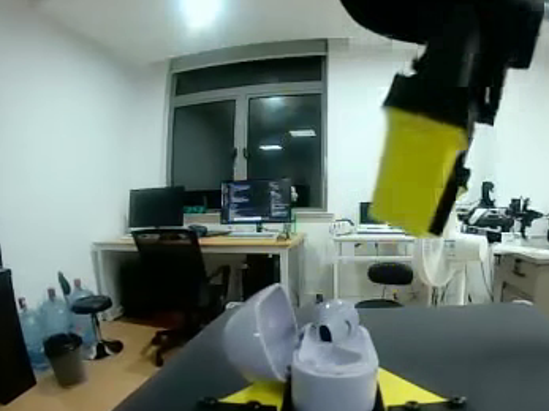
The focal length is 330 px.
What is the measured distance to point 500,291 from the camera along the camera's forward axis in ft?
4.814

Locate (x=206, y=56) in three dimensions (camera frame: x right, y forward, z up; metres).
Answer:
(-0.743, 3.154, 1.541)

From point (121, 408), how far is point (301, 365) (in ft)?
1.132

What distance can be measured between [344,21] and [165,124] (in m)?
2.034

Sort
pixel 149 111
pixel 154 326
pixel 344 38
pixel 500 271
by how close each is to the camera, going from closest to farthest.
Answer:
pixel 500 271
pixel 154 326
pixel 344 38
pixel 149 111

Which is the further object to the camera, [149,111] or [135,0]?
[149,111]

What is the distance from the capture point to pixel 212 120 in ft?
10.757

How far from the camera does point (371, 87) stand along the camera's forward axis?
2736 millimetres

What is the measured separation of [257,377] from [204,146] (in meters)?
3.347

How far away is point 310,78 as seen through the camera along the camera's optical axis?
3007 millimetres

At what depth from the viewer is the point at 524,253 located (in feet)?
3.977

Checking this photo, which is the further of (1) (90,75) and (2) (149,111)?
(2) (149,111)

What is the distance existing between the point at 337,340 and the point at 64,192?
2660mm

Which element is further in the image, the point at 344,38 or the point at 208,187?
the point at 208,187

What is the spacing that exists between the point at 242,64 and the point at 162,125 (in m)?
1.053

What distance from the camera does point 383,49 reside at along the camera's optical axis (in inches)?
106.11

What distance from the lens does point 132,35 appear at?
7.995 feet

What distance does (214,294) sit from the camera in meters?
1.939

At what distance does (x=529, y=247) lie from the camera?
1.314m

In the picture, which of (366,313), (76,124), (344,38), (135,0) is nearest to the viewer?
(366,313)

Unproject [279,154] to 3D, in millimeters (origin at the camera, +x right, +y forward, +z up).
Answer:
(37, 3102, 481)

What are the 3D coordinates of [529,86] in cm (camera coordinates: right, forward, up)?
(214.7, 216.0, 115.2)

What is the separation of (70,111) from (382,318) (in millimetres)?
2642
